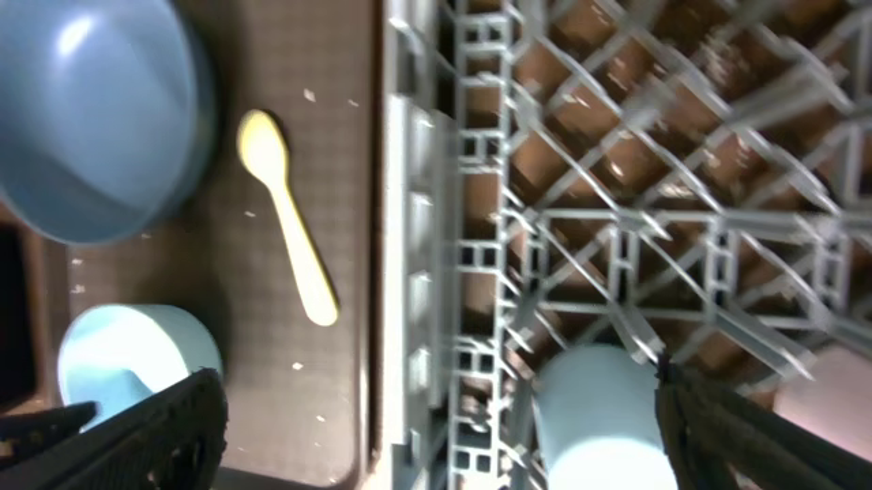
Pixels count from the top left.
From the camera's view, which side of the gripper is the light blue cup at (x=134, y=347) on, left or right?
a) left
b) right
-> a
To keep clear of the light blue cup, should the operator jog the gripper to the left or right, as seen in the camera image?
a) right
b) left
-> a
